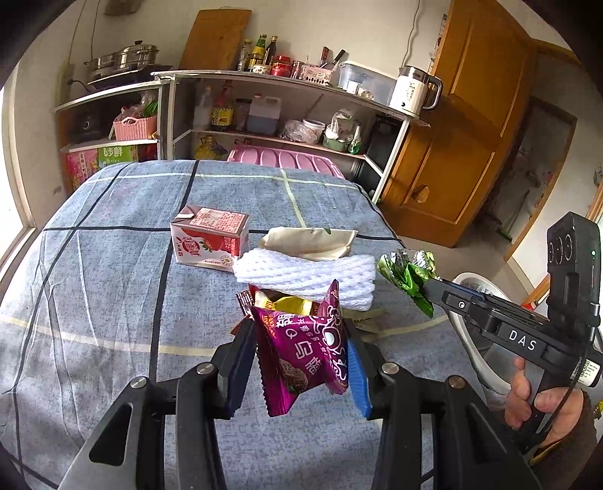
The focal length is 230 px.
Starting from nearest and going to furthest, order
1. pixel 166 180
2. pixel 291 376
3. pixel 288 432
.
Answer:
pixel 291 376, pixel 288 432, pixel 166 180

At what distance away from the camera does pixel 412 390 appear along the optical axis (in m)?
0.06

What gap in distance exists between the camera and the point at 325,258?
0.698 ft

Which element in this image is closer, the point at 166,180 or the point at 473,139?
the point at 166,180

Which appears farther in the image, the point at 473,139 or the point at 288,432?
the point at 473,139

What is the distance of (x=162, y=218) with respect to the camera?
26.1 cm

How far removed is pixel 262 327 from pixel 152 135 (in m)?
1.01

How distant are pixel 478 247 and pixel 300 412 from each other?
235.1 cm

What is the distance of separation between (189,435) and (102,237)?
0.927 feet

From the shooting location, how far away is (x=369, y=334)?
211mm

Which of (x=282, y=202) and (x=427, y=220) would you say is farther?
(x=427, y=220)

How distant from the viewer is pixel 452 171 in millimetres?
1075

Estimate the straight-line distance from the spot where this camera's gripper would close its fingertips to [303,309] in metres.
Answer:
0.04

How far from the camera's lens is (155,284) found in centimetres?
19.2

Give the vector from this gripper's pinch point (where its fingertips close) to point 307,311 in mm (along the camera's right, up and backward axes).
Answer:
(7, -2, -44)

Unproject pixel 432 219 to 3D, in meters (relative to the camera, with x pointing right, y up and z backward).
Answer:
(0.866, 0.286, -1.313)

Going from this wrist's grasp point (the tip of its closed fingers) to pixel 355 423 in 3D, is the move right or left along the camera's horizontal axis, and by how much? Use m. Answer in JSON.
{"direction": "right", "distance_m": 0.044}

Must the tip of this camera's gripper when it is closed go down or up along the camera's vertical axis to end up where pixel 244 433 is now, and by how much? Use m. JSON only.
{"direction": "down", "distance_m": 0.082}

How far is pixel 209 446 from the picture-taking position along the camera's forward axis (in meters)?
0.04

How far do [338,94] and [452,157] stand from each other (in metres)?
0.78

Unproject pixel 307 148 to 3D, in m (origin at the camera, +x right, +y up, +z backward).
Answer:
(0.048, 0.636, -1.170)

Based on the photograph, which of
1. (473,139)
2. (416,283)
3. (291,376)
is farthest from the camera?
(473,139)

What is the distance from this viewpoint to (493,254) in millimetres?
1783

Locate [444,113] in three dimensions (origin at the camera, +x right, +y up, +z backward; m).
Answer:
(0.750, 0.775, -0.829)

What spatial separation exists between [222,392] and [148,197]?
1.087 ft

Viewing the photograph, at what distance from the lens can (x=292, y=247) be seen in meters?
0.20

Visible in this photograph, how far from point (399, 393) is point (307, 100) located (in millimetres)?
1391
